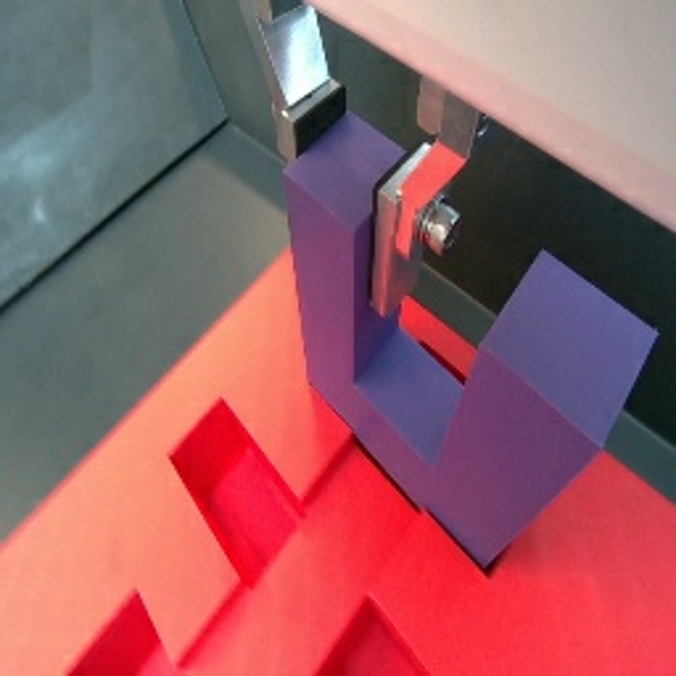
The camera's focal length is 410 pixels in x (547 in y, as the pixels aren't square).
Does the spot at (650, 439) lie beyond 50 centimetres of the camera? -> no
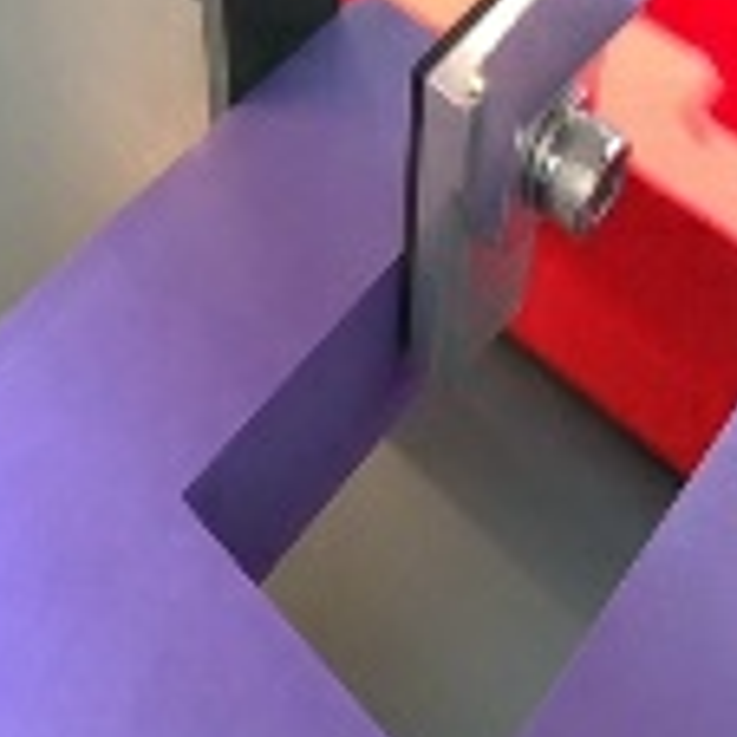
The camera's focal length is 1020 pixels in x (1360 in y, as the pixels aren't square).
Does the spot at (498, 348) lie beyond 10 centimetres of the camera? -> yes
